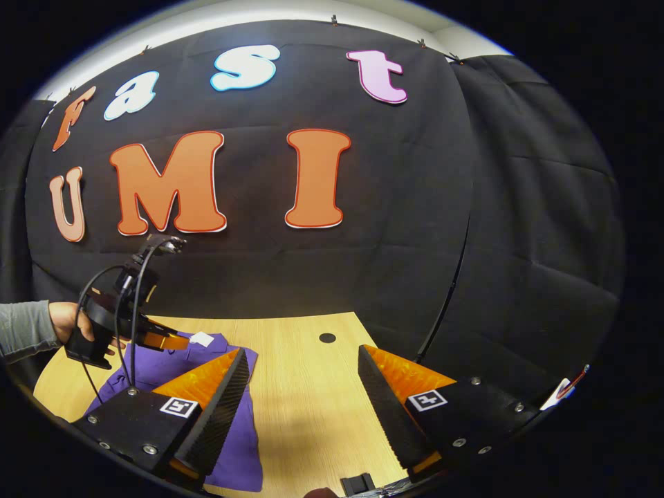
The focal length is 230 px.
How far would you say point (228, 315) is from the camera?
69.1 centimetres

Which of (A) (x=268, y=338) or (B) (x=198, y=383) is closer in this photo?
(B) (x=198, y=383)

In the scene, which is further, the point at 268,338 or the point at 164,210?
the point at 268,338

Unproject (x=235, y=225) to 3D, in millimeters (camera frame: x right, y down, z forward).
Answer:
(-247, -72, 536)

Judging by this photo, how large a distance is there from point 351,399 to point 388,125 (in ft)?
2.660

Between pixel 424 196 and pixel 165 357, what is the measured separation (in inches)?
36.77

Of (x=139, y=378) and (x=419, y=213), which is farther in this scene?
(x=419, y=213)

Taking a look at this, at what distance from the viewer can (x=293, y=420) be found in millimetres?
327

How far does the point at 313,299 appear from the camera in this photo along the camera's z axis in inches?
28.97

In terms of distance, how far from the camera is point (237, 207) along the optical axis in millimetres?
518

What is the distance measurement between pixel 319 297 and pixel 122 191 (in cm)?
72.9

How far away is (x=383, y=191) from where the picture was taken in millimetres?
616

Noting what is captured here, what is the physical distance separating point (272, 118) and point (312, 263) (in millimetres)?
475

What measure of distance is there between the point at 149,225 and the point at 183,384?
583mm

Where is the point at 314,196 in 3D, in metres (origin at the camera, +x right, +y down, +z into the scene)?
(-0.043, -0.156, 0.565)

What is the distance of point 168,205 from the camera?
44.7 cm

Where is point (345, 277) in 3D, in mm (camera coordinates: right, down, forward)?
(45, 105, 718)

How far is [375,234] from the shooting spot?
671 mm

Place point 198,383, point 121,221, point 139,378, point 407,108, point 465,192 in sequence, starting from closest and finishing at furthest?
point 198,383
point 139,378
point 121,221
point 407,108
point 465,192

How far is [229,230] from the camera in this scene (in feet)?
1.764

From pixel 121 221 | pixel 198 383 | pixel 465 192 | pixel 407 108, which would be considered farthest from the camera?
pixel 465 192

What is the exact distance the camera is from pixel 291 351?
1.910 ft

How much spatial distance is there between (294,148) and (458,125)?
0.596 meters
